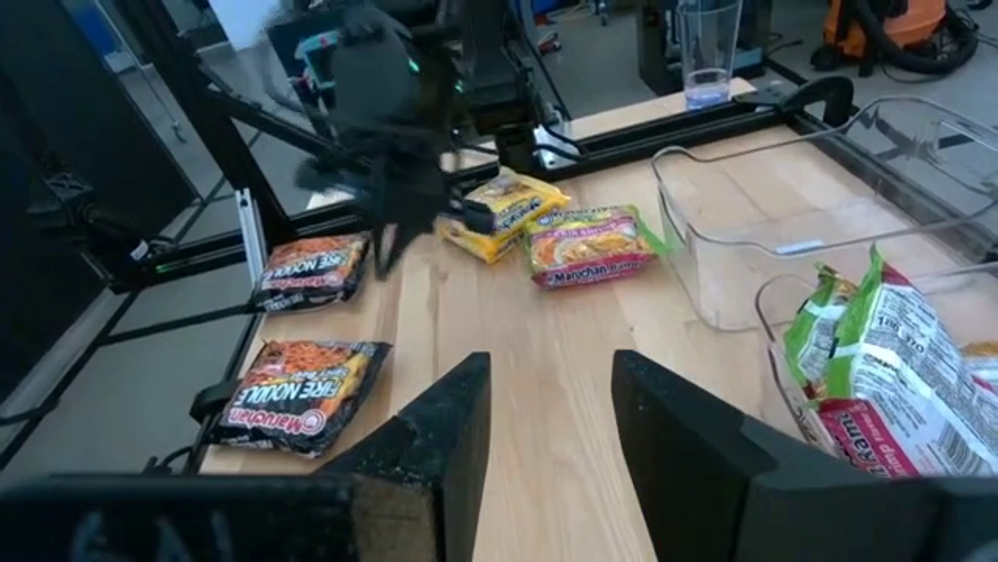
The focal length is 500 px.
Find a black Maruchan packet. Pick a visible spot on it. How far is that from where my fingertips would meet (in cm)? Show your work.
Where the fingertips would meet: pixel (549, 370), depth ≈ 10.9 cm
Black Maruchan packet: pixel (314, 272), depth ≈ 61.1 cm
Forward = object depth - fingertip depth = 61.1 - 10.9 = 50.2 cm
Right of the fingertips ≈ -23.7 cm
Down from the fingertips ≈ -3.3 cm
Straight-line distance = sqrt(forward^2 + right^2 + down^2) = sqrt(50.2^2 + (-23.7)^2 + (-3.3)^2) = 55.6 cm
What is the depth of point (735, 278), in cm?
48.4
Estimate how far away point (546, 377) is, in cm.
44.7
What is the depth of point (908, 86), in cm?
225.3
